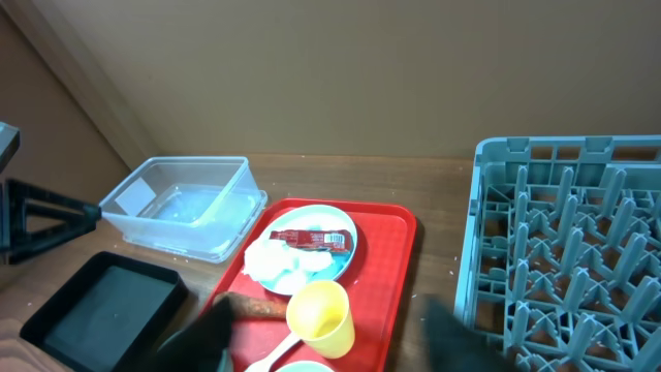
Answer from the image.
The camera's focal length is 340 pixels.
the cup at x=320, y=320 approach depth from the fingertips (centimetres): 25.2
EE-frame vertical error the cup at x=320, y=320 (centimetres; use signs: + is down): 27.1
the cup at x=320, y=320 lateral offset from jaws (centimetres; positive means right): -1.0
